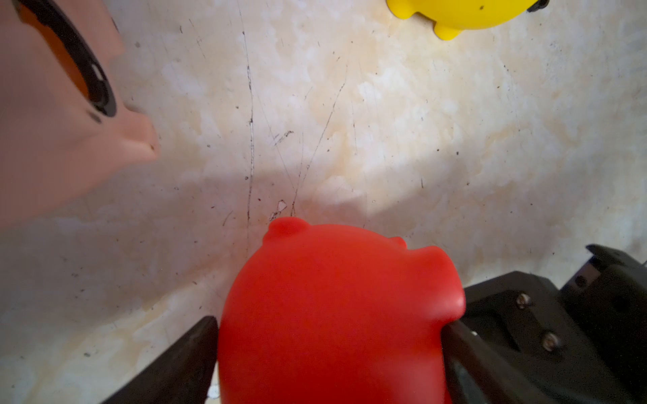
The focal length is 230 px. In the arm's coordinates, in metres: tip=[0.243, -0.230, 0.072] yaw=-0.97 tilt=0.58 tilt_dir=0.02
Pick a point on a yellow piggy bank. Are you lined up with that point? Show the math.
Yellow piggy bank: pixel (457, 15)
Where the gripper would land: (327, 328)
Error right in the image ≈ 0.113 m
Error up in the image ≈ 0.175 m
Image right, in the arm's axes = (cos(yaw), sin(yaw)) = (cos(-0.97), sin(-0.97)) = (0.565, -0.825)
Image up, in the arm's axes = (-sin(yaw), cos(yaw)) = (0.825, 0.565)
Move = error right · image right + error up · image up = 0.113 · (0.565, -0.825) + 0.175 · (0.825, 0.565) = (0.208, 0.006) m
New position = tip + move = (0.243, -0.230) + (0.208, 0.006) = (0.451, -0.224) m
Distance to move = √(0.208² + 0.006²) = 0.208 m
Lined up (within 0.02 m)? 0.208 ≥ 0.02, so no
